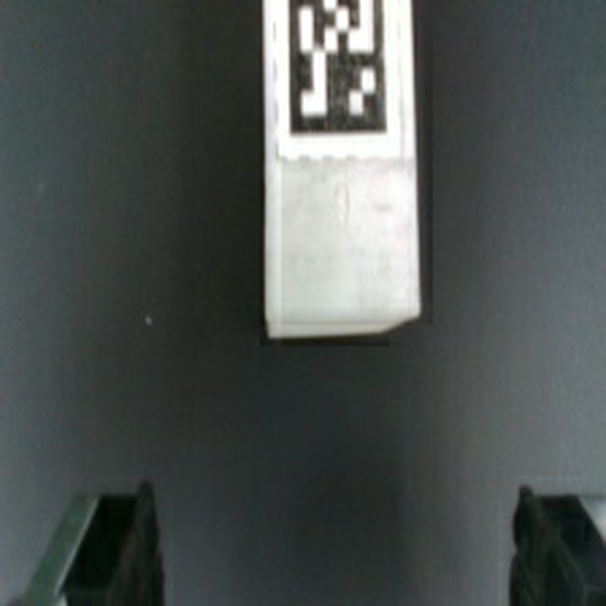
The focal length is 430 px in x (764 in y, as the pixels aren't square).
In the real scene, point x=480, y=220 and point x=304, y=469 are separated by 0.062 metres, point to point.
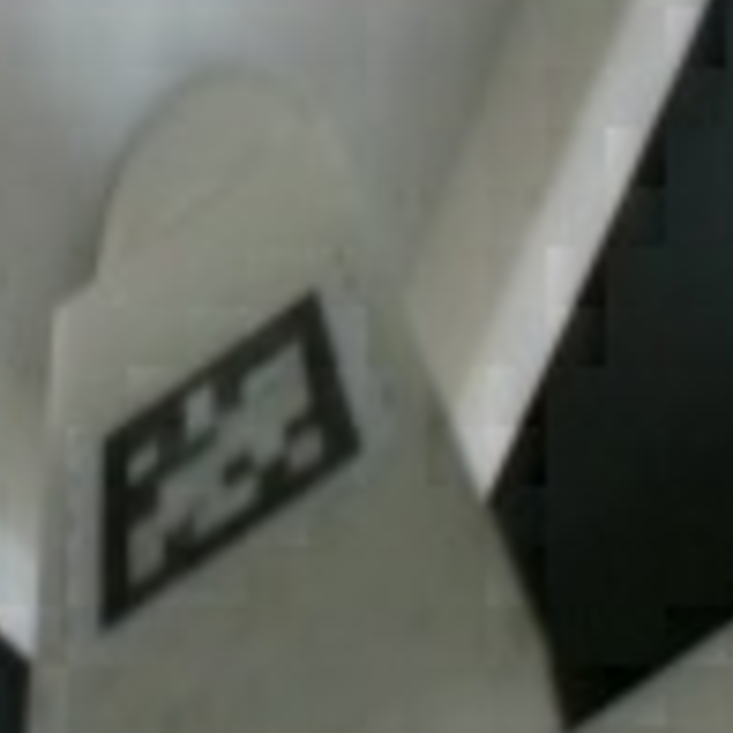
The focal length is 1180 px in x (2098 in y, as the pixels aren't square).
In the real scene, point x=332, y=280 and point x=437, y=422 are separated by 0.021 metres, point to point.
